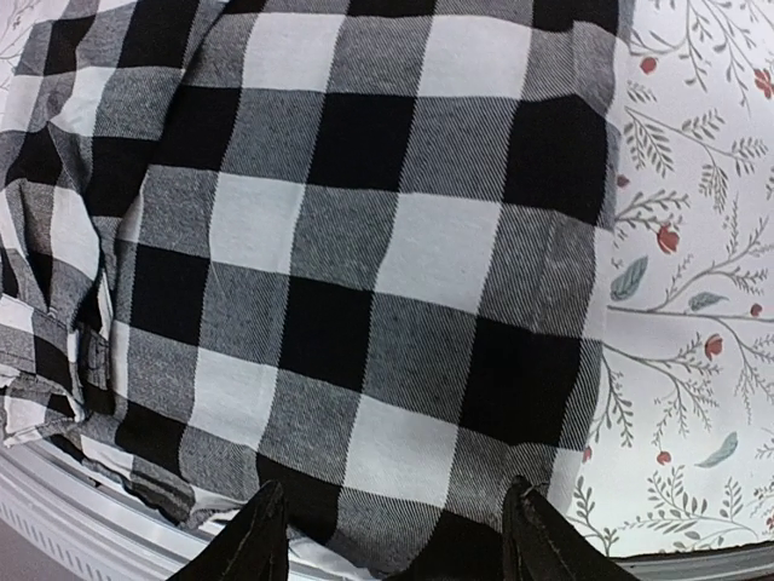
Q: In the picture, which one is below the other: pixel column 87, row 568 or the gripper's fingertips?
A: pixel column 87, row 568
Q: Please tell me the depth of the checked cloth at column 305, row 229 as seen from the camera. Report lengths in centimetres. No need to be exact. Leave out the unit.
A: 16
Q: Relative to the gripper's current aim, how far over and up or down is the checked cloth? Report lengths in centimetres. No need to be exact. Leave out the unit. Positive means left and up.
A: 3, 4
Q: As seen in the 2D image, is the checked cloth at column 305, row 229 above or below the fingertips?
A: above
